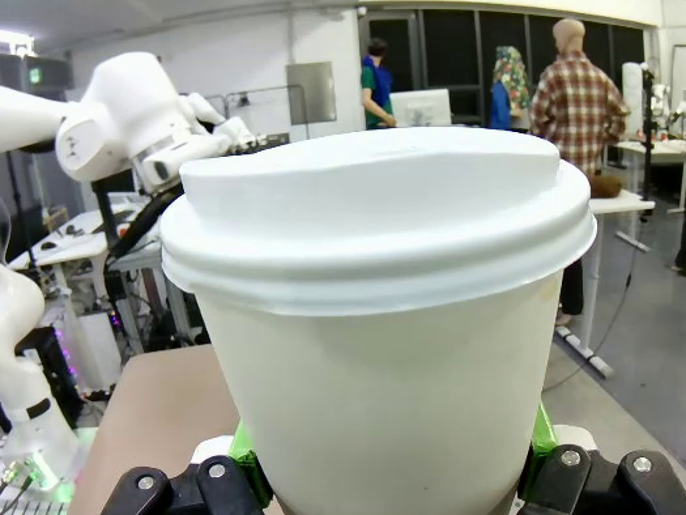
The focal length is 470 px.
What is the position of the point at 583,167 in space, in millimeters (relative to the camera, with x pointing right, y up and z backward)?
(1255, 479, -2246)

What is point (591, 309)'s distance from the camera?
2.19 m

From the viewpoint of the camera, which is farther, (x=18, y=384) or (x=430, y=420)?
(x=18, y=384)

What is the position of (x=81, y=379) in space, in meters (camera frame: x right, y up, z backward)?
(-1.581, -0.719, -2.499)

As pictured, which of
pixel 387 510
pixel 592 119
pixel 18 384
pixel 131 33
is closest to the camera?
pixel 387 510

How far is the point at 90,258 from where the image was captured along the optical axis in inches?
84.79

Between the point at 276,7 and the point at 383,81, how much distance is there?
2476 millimetres

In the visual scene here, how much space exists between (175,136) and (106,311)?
6.766 feet

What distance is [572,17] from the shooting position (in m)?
5.75

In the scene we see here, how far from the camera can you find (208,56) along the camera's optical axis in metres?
5.66

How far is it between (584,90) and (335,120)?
436.1cm

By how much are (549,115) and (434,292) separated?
252.3 centimetres

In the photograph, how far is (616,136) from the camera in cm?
229.4

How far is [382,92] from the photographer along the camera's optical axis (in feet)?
13.75

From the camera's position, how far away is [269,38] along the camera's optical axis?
5.70m

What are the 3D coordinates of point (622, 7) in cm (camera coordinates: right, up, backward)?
(421.0, 388.4, -565.3)

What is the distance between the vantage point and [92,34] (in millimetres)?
4885

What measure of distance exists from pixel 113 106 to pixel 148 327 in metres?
2.32

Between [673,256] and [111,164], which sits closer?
[111,164]

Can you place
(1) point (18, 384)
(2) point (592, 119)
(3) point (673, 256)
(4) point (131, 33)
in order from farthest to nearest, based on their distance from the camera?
1. (4) point (131, 33)
2. (3) point (673, 256)
3. (2) point (592, 119)
4. (1) point (18, 384)

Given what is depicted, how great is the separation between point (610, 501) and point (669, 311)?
3.26 metres

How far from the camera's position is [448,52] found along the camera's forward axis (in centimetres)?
596.9

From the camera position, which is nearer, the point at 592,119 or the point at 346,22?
the point at 592,119
